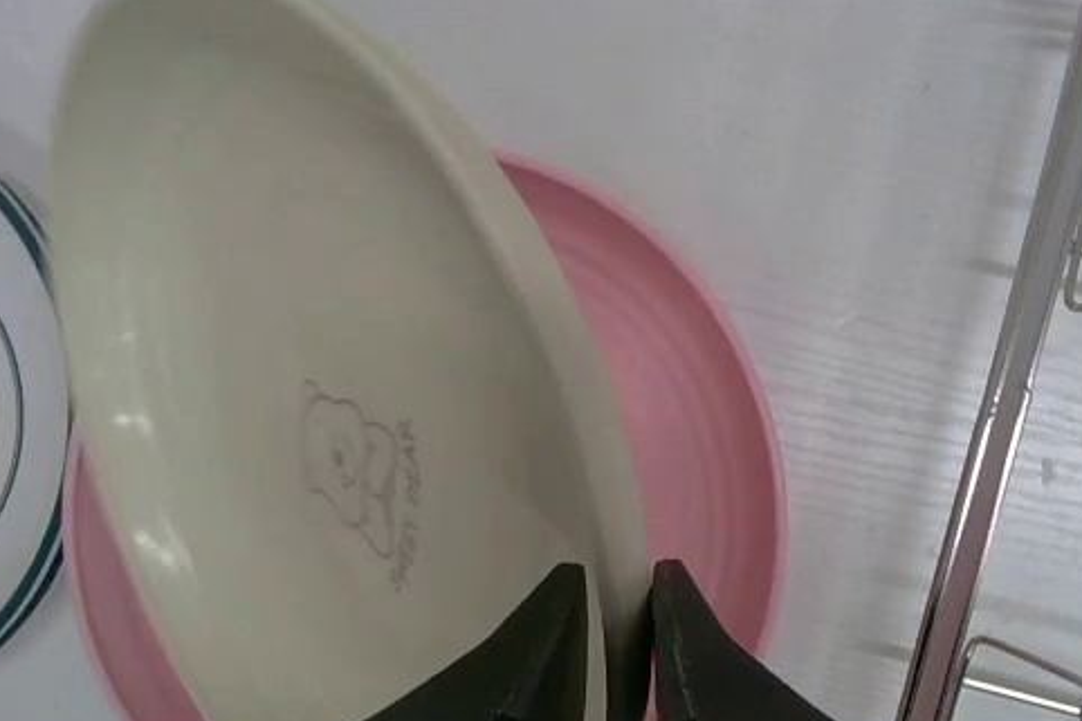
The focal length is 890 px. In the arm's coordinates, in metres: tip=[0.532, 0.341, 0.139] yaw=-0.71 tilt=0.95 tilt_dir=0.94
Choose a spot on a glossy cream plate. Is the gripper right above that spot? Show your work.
Glossy cream plate: at (310, 414)
Spot straight below the gripper: (619, 579)
Error right in the picture ≈ -0.069 m
Error up in the picture ≈ 0.033 m
Picture right, in the arm's axes = (cos(yaw), sin(yaw)) = (cos(-0.71), sin(-0.71)) = (0.758, -0.652)
Picture up, in the arm's axes = (-sin(yaw), cos(yaw)) = (0.652, 0.758)
Move = error right × picture right + error up × picture up = -0.069 × (0.758, -0.652) + 0.033 × (0.652, 0.758) = (-0.031, 0.070) m
Target = tip + move = (0.532, 0.341) + (-0.031, 0.070) = (0.501, 0.411) m
Distance to move = √((-0.031)² + 0.070²) = 0.077 m
Lined up (within 0.02 m)? 0.077 ≥ 0.02, so no
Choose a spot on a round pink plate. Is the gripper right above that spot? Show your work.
Round pink plate: at (703, 436)
Spot straight below the gripper: (619, 579)
Error right in the picture ≈ 0.008 m
Error up in the picture ≈ 0.033 m
Picture right, in the arm's axes = (cos(yaw), sin(yaw)) = (cos(-0.71), sin(-0.71)) = (0.758, -0.652)
Picture up, in the arm's axes = (-sin(yaw), cos(yaw)) = (0.652, 0.758)
Move = error right × picture right + error up × picture up = 0.008 × (0.758, -0.652) + 0.033 × (0.652, 0.758) = (0.028, 0.020) m
Target = tip + move = (0.532, 0.341) + (0.028, 0.020) = (0.560, 0.361) m
Distance to move = √(0.028² + 0.020²) = 0.034 m
Lined up (within 0.02 m)? 0.034 ≥ 0.02, so no
